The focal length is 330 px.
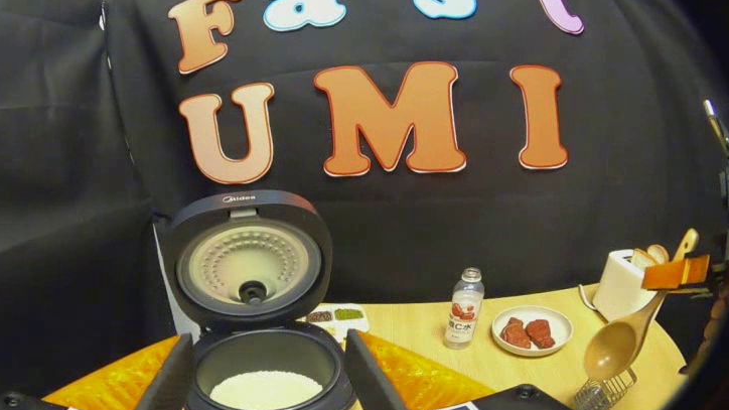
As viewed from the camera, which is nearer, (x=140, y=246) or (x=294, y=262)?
(x=294, y=262)

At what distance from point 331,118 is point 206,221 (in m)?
0.524

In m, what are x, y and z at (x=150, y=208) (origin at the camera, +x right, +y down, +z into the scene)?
(-0.757, 0.013, 0.964)

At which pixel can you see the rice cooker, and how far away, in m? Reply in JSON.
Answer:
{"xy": [269, 396], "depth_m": 0.401}

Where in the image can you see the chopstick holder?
[603, 393]

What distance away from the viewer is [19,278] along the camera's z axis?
1.274 feet

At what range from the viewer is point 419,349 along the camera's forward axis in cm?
62.5

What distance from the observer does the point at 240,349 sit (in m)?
0.430

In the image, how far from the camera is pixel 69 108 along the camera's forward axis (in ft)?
2.008

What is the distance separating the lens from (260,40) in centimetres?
76.2

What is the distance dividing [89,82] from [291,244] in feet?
3.222

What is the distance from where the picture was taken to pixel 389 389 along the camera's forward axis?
3.86 inches

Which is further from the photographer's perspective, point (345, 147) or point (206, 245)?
point (345, 147)

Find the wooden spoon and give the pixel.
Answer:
(616, 342)

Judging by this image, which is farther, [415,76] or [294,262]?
[415,76]

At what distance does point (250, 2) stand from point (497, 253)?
3.432 ft

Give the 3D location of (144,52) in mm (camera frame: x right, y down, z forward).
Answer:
(-730, -642, 828)

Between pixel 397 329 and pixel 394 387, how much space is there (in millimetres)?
662

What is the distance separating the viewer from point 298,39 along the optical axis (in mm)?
745

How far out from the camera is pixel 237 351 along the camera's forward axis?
428mm
